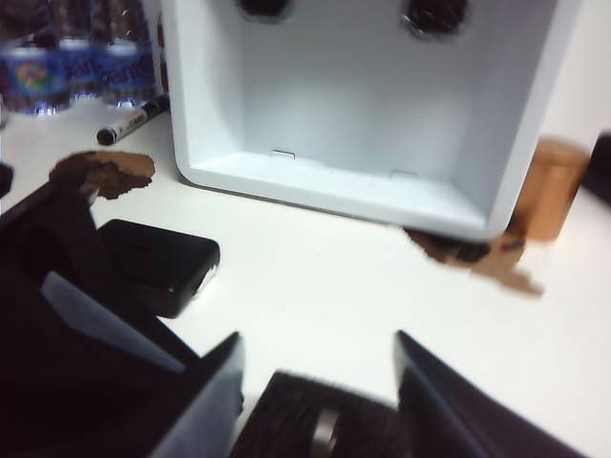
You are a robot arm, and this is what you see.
Measured from the camera, the surface at (597, 346) is 25 centimeters away.
From where the picture was taken, the surface at (92, 173) is about 36 centimeters away.
In camera coordinates, the surface at (178, 408) has a depth of 7 centimeters.
Between the surface at (39, 380) and the surface at (342, 31), the object deeper in the scene is the surface at (342, 31).
